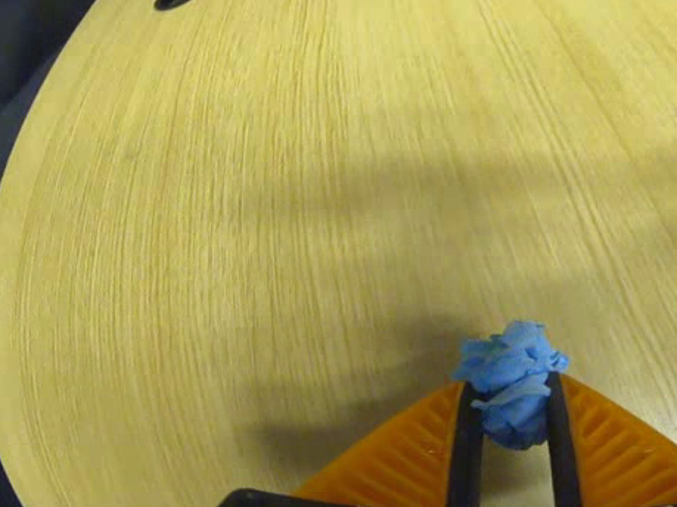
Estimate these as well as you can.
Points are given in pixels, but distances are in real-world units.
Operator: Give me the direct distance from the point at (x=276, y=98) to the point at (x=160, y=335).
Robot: 15.6 cm
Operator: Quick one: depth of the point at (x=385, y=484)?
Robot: 8.7 cm
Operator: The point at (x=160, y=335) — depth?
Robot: 21.8 cm
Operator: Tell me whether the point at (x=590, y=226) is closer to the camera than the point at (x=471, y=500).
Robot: No
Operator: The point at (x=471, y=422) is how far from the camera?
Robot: 10.8 cm
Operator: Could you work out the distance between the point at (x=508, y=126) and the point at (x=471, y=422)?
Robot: 16.7 cm
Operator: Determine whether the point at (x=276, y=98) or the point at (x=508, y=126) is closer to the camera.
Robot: The point at (x=508, y=126)
